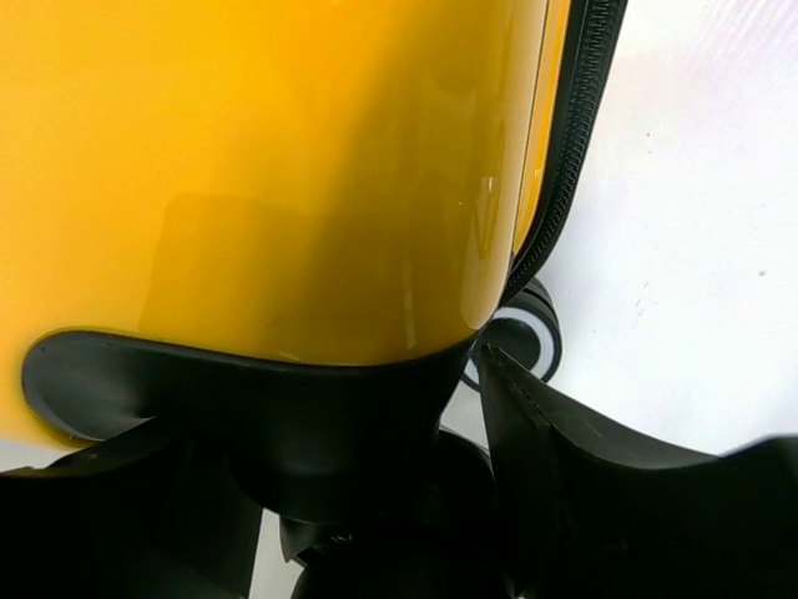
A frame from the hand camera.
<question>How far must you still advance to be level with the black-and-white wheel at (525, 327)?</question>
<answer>Approximately 5.4 cm.</answer>
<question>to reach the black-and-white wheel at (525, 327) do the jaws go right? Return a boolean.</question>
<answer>true</answer>
